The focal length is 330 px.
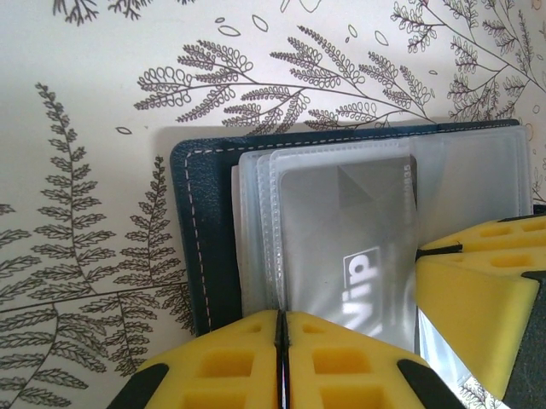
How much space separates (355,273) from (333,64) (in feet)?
0.222

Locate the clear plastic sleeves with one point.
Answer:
[257,230]

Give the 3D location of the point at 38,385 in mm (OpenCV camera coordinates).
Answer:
(-53, 41, 74)

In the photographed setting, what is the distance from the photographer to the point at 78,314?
77 millimetres

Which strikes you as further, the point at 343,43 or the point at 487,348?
the point at 343,43

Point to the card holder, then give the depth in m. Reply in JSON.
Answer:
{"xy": [201, 239], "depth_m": 0.085}

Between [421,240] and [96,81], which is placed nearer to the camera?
[96,81]

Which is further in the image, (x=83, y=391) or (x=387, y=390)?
(x=83, y=391)

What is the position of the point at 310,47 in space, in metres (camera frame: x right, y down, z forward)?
(0.011, -0.049, 0.103)

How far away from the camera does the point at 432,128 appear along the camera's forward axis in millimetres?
131

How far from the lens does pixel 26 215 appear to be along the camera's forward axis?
0.233 ft

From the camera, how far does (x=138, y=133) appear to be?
0.081 meters

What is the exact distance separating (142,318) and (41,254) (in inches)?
1.09

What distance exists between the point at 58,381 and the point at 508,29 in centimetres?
21.6

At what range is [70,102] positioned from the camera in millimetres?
74

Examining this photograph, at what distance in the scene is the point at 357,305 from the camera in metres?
0.108

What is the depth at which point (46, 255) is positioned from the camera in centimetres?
7.3

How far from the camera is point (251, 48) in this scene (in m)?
0.094

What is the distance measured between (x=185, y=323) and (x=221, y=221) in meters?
0.029
